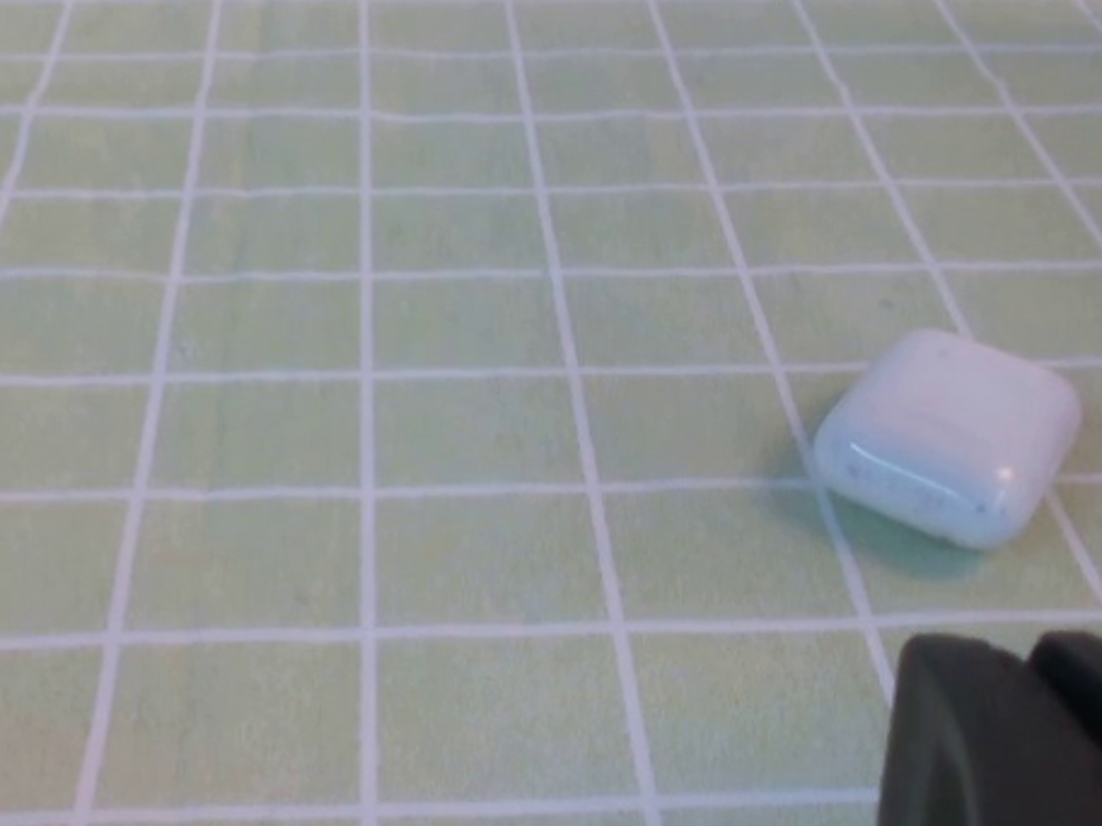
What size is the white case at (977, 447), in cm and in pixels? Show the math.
True size ≈ 4.3 cm
Endpoints: (847, 393), (1052, 478)
Size in the image = √((1052 − 847)² + (478 − 393)²) = 222 px
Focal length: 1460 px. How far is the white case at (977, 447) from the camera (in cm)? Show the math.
Distance from the camera = focal length × true size / size in the image = 1460 × 4.3 / 222 = 28.3 cm
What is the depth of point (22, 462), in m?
0.314
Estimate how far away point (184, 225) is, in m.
0.382
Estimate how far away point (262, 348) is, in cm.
34.4
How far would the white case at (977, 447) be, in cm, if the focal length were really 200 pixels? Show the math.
Distance from the camera = focal length × true size / size in the image = 200 × 4.3 / 222 = 3.9 cm
